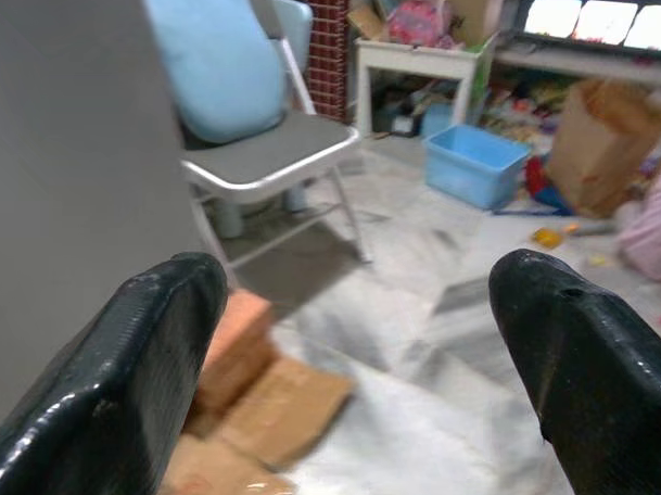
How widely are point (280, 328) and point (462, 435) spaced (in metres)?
0.49

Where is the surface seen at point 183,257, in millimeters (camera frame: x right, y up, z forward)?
(-31, -2, 93)

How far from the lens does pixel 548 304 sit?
8.0 cm

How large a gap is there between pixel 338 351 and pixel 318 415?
0.626 feet

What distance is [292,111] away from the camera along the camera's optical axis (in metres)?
1.19

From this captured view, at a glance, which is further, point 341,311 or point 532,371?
point 341,311

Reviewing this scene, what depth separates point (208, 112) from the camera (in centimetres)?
97.8

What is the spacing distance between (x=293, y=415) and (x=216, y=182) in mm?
511

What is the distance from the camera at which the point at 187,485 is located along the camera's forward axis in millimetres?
837

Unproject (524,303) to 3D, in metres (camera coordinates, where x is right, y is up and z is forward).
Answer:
(0.039, -0.011, 0.089)

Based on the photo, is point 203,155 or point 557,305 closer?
point 557,305

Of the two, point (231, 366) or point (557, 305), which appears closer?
point (557, 305)

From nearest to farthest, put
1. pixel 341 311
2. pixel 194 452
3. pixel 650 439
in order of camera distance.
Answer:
1. pixel 650 439
2. pixel 194 452
3. pixel 341 311

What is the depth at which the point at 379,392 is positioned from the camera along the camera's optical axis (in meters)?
0.98

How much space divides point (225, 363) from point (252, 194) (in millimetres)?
341

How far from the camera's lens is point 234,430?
91.7 centimetres

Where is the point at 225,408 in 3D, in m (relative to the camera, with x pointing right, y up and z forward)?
(-0.226, -0.344, 0.939)

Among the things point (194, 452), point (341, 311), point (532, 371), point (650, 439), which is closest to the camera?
point (650, 439)

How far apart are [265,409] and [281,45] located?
90.4 centimetres

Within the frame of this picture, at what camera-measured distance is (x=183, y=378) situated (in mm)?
80

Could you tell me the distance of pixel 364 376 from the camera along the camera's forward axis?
101.6 centimetres

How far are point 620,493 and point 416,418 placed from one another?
3.092 ft

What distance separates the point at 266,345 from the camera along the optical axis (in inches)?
38.97
